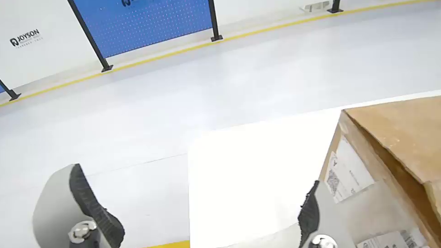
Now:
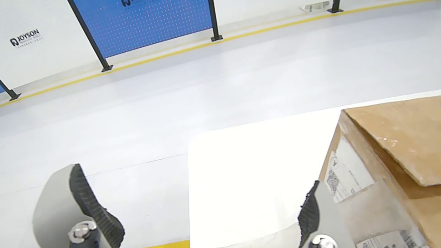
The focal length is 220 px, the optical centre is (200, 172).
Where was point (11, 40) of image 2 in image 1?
[11, 40]
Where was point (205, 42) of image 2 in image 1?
[205, 42]
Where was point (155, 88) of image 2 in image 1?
[155, 89]
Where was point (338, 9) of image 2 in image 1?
[338, 9]
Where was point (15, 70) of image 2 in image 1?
[15, 70]
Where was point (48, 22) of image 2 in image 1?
[48, 22]
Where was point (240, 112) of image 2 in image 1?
[239, 112]
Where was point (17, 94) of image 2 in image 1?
[17, 94]
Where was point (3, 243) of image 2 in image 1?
[3, 243]
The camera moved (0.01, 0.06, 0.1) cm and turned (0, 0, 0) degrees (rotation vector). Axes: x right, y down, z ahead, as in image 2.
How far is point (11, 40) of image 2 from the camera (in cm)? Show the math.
Same point in image 1: (11, 40)
Lens distortion: too large to triangulate
Depth by eye ≈ 227.5 cm
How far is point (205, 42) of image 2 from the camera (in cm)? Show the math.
Same point in image 1: (205, 42)
Lens distortion: small
Without the rotation = (205, 42) rotated by (0, 0, 0) degrees = (205, 42)
Parallax in x = 205 − 205 = 0 px, too small to triangulate
Depth by eye ≈ 249.2 cm
